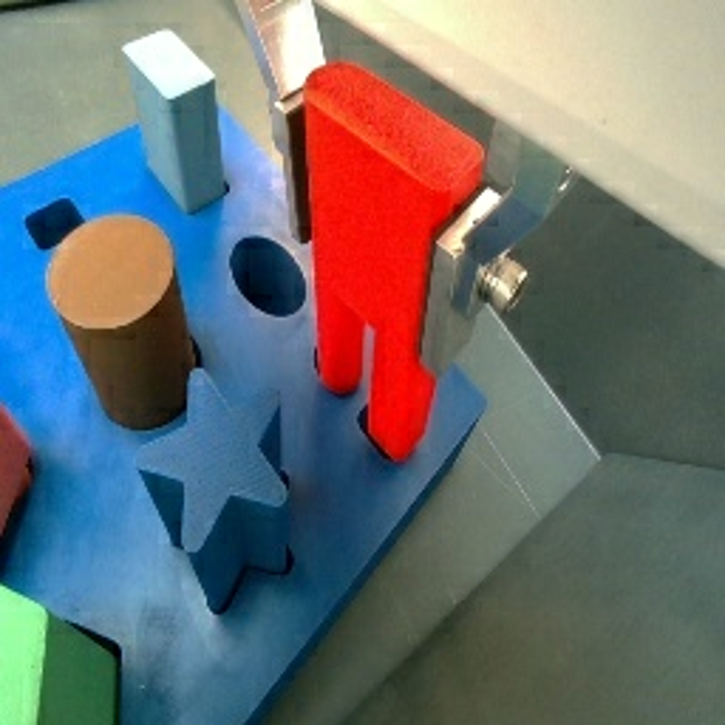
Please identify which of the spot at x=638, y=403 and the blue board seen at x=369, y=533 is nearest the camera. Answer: blue board seen at x=369, y=533
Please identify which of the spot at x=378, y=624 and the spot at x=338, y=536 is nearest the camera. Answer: spot at x=338, y=536
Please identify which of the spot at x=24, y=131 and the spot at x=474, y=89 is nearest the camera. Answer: spot at x=474, y=89
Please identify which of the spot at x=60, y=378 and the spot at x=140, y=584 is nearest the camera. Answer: spot at x=140, y=584
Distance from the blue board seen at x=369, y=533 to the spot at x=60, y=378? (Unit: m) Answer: 0.138
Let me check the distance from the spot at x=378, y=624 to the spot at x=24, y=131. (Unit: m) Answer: 0.351
